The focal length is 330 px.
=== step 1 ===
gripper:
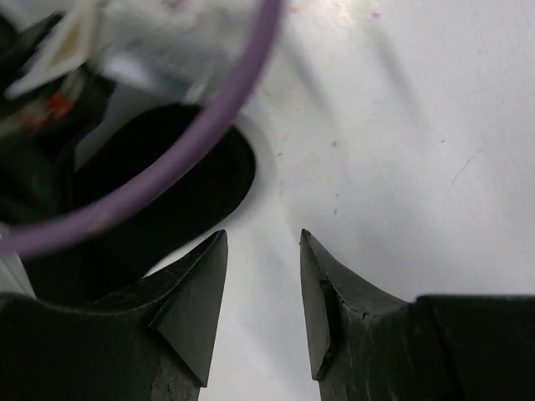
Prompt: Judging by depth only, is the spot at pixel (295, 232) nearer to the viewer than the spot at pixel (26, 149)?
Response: No.

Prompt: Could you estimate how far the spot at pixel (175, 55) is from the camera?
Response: 0.127 meters.

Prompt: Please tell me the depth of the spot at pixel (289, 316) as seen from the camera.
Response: 0.221 meters.

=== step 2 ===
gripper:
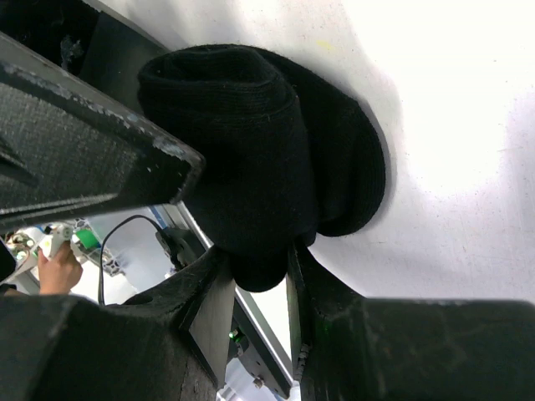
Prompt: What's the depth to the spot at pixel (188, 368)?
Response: 0.066 meters.

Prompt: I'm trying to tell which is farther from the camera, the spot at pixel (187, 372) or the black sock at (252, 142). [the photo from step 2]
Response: The black sock at (252, 142).

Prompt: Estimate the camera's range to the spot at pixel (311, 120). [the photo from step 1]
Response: 0.184 meters.

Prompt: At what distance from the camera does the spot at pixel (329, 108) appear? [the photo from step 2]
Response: 0.099 meters.

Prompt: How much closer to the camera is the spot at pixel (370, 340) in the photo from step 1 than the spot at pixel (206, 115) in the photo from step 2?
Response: 0.034 meters.

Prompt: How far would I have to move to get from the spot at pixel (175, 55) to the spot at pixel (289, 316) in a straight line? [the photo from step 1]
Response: 0.171 meters.

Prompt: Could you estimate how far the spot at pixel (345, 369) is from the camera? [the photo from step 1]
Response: 0.062 meters.

